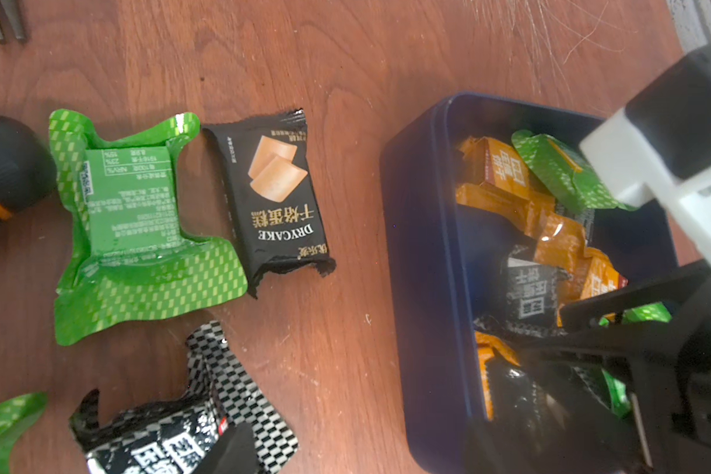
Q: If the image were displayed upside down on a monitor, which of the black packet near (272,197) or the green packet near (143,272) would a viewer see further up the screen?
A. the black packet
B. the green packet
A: B
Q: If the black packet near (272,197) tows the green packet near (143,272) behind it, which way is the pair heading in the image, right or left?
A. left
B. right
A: B
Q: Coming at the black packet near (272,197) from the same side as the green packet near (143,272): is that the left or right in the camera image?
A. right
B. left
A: B
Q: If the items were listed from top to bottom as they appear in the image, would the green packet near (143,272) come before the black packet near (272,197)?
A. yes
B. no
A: B
